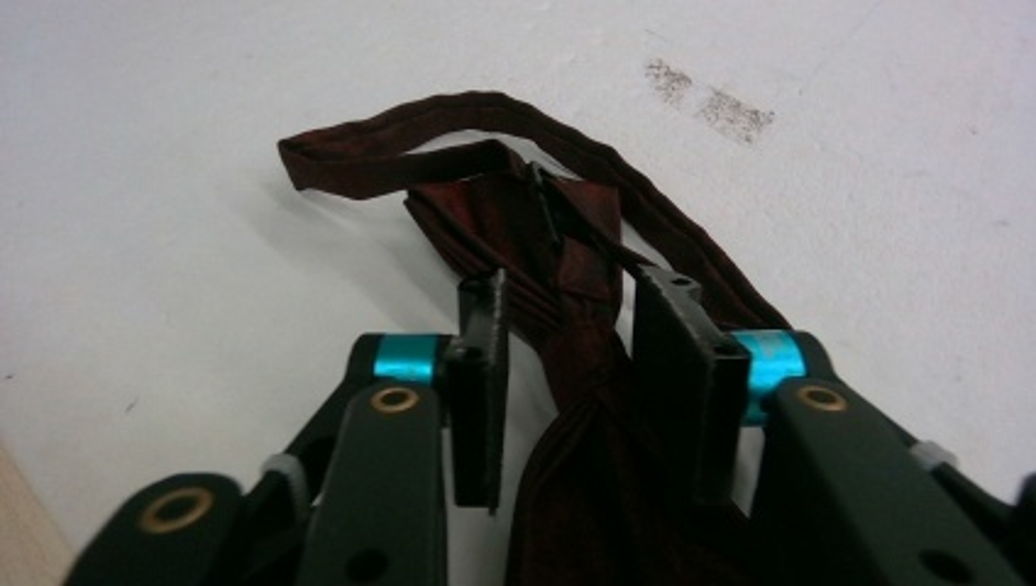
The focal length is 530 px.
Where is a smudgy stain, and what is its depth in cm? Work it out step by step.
Position in the image: (731, 115)
Edges: (704, 106), (761, 129)
Span in the image = sqrt((761 - 704)^2 + (129 - 106)^2) = 61 px
Physical span: about 2.1 cm
Distance from the camera = focal length * physical span / span in the image = 530 * 2.1 / 61 = 18.2 cm
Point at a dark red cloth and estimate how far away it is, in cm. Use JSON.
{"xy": [599, 533], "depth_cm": 8.6}
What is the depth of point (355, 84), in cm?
18.6
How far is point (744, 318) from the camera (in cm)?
12.2
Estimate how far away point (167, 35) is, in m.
0.20
